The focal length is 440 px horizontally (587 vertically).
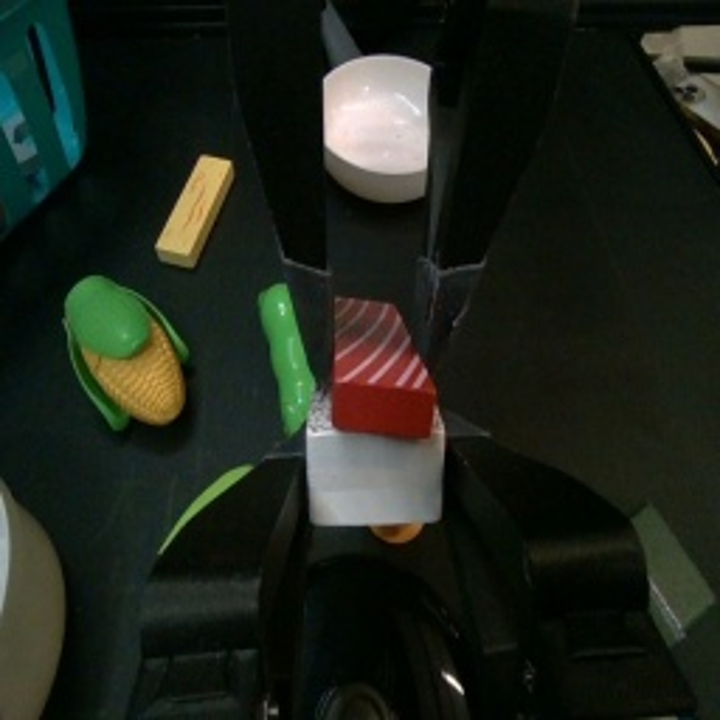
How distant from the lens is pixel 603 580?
7.1 cm

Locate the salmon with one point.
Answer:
(383, 375)

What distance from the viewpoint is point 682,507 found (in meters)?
0.23

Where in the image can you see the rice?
[361, 476]

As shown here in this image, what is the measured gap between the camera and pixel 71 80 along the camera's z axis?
11.57 inches

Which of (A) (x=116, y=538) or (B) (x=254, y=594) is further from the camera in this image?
(A) (x=116, y=538)

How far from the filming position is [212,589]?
0.231ft

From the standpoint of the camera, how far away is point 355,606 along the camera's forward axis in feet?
0.63

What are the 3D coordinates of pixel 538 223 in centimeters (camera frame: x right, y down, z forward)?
(13.0, -7.7, 32.3)

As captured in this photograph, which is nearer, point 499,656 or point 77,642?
point 499,656

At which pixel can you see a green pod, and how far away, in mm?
(288,358), 234 mm

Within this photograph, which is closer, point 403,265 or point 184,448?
point 184,448

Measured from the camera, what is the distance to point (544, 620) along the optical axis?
0.07m

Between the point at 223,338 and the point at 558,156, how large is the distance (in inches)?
11.21

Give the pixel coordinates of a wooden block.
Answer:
(195, 206)

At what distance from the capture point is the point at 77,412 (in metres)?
0.25

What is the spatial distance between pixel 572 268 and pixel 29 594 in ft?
1.07

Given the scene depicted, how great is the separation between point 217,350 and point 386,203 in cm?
14.6

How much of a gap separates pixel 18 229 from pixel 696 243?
0.48 m

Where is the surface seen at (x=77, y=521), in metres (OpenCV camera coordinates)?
(-0.143, 0.060, 0.220)

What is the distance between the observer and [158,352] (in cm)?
22.8
